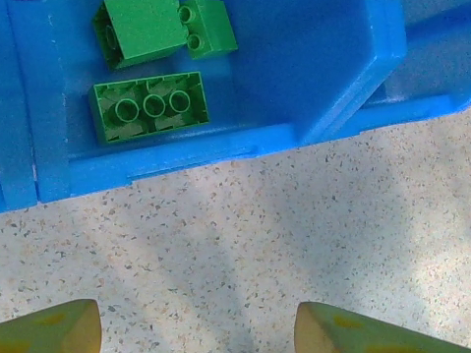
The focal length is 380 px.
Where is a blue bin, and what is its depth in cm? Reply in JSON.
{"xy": [356, 43], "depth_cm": 17.0}
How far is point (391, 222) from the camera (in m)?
0.336
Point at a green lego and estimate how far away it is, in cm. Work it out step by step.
Location: (143, 107)
Edges: (93, 115), (204, 97)
Size in pixels = sqrt((204 - 93)^2 + (115 - 97)^2) = 112 px
Real size: about 6.5 cm
Distance = focal length * real size / size in pixels = 380 * 6.5 / 112 = 22.1 cm
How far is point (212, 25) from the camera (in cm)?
22.3
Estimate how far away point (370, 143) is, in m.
0.324
